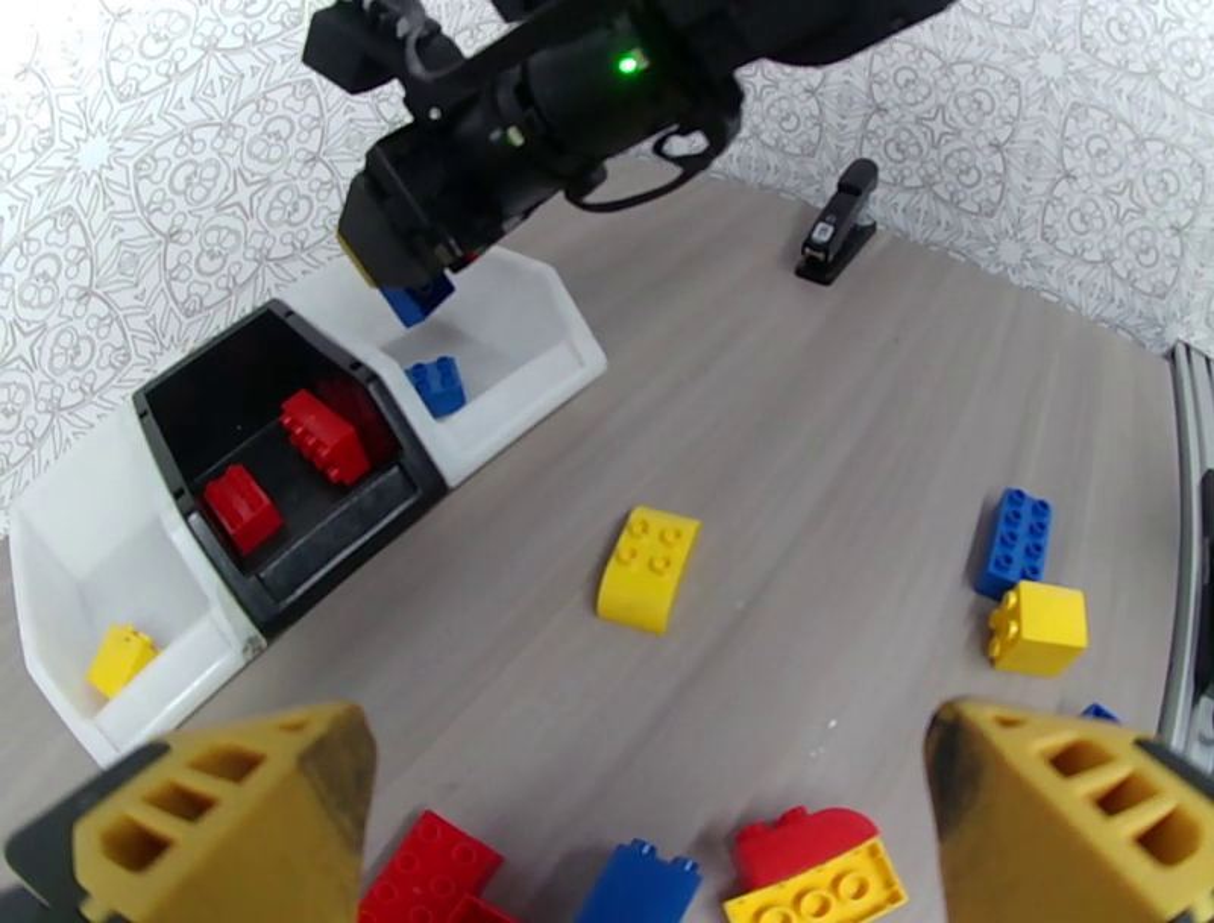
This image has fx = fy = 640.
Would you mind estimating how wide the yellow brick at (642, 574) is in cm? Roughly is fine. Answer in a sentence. The physical width of the yellow brick at (642, 574) comes out to 3 cm.
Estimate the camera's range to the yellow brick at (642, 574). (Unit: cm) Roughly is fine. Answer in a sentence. The range from the camera to the yellow brick at (642, 574) is 28 cm.
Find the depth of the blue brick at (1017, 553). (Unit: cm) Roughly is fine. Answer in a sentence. From the viewpoint of this photo, the blue brick at (1017, 553) is 27 cm away.
